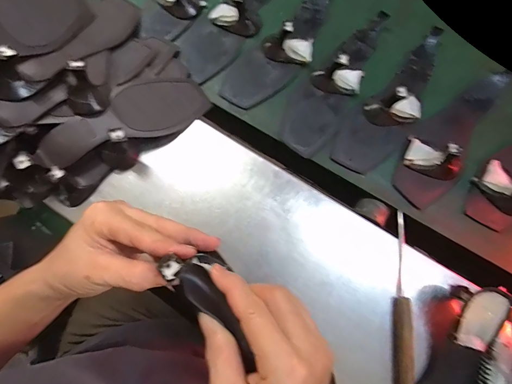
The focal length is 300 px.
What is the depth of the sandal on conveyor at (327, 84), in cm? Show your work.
Edge pixels: (381, 10), (290, 148)
Real span ≈ 22.4 cm
Span in the image = √((381 − 290)² + (148 − 10)²) = 165 px
Depth = focal length × real span / span in the image = 300 × 22.4 / 165 = 40.7 cm
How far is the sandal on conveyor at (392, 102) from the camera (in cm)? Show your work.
Edge pixels: (443, 32), (330, 155)
Real span ≈ 22.1 cm
Span in the image = √((443 − 330)² + (155 − 32)²) = 167 px
Depth = focal length × real span / span in the image = 300 × 22.1 / 167 = 39.7 cm
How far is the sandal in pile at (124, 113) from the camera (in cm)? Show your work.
Edge pixels: (36, 152), (207, 97)
Real span ≈ 22.8 cm
Span in the image = √((207 − 36)² + (152 − 97)²) = 180 px
Depth = focal length × real span / span in the image = 300 × 22.8 / 180 = 38.0 cm
